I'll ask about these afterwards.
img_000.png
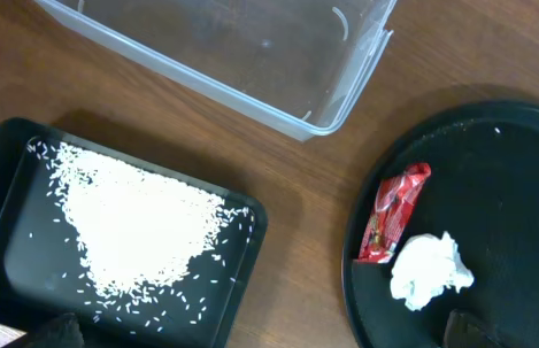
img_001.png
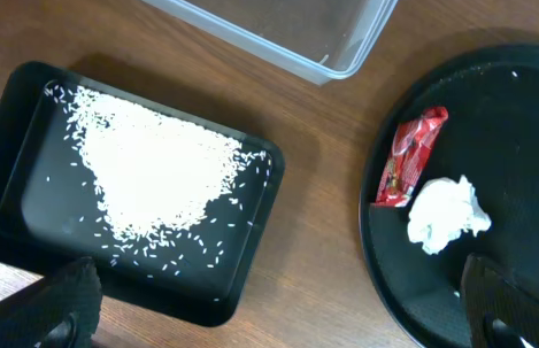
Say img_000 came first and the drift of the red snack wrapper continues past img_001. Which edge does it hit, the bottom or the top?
The top
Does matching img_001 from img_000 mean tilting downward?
Yes
